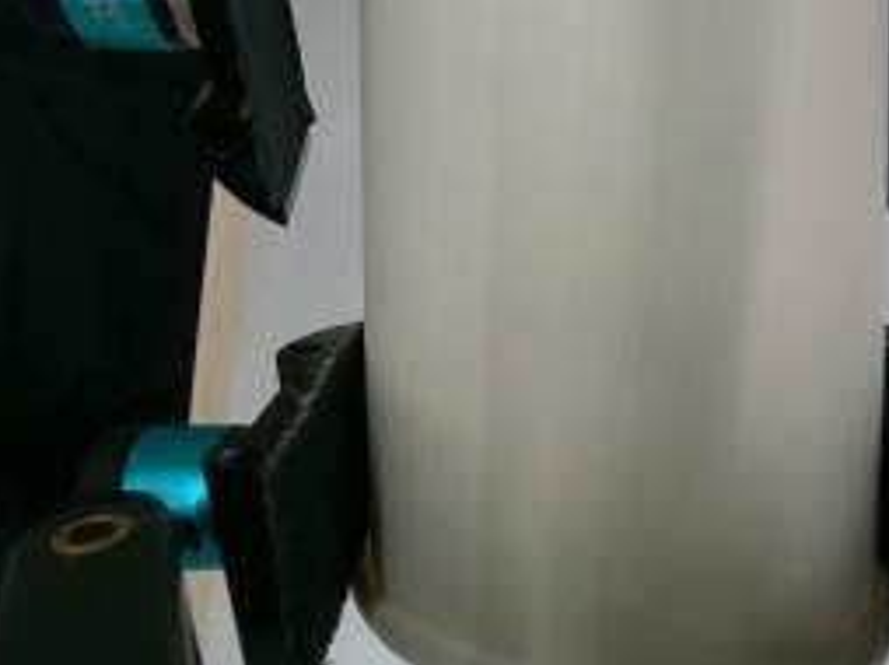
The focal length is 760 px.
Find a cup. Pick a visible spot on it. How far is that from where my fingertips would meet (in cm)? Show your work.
Where the fingertips would meet: pixel (605, 460), depth ≈ 11.2 cm
Cup: pixel (621, 348), depth ≈ 6.3 cm
Ahead = object depth - fingertip depth = 6.3 - 11.2 = -4.9 cm
Right of the fingertips ≈ -0.3 cm
Down from the fingertips ≈ -1.2 cm
Total distance = √(ahead² + right² + down²) = √((-4.9)² + (-0.3)² + (-1.2)²) = 5.1 cm
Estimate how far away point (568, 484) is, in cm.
6.5
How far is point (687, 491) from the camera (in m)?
0.065
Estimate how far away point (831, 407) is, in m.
0.069
